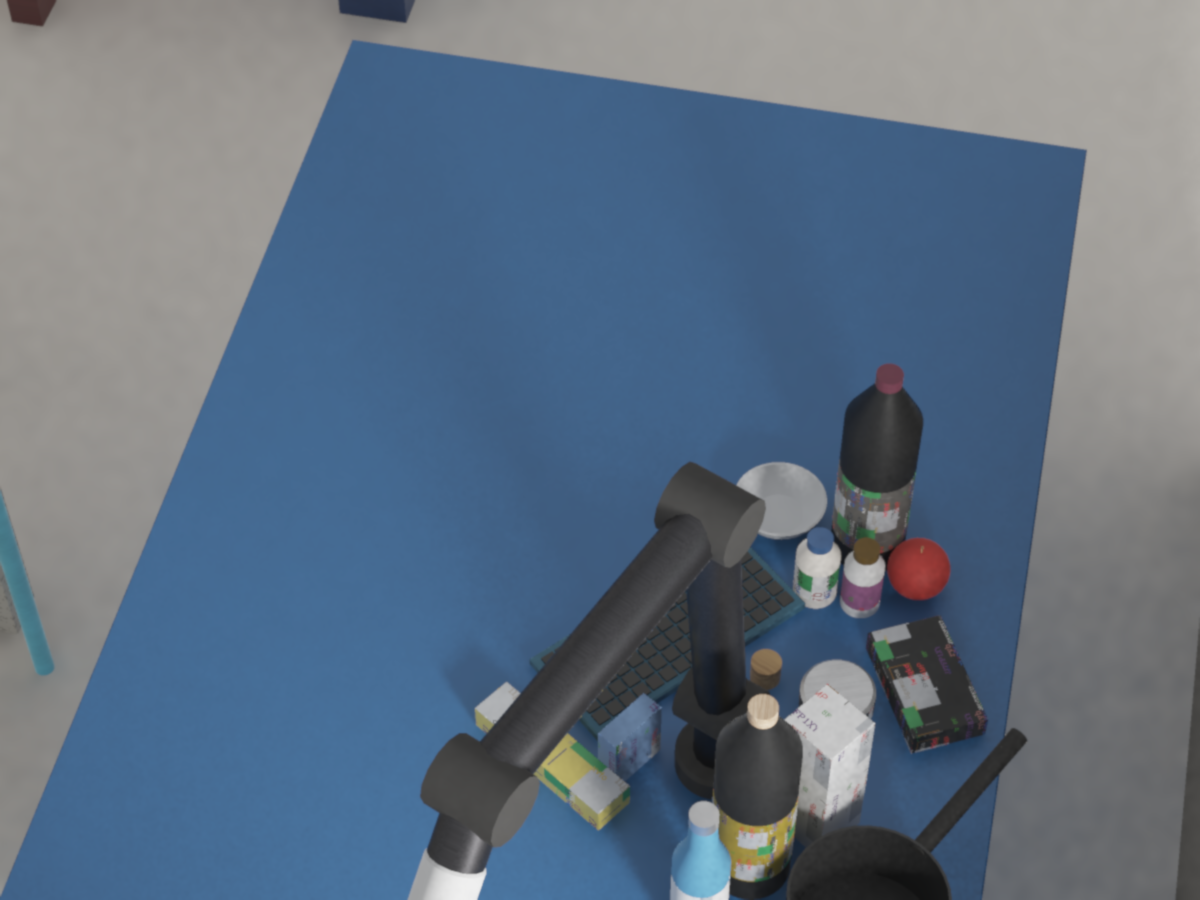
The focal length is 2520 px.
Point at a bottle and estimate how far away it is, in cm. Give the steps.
Location: (701, 859)
Opposite edges: (675, 849), (728, 852)
Size in the image = √((728 - 675)² + (852 - 849)²) = 53 px
Real size ≈ 5.3 cm
Distance from the camera = focal length · real size / size in the image = 2520 · 5.3 / 53 = 252.0 cm
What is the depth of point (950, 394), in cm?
313.0
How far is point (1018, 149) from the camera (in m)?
3.397
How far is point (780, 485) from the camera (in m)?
3.029
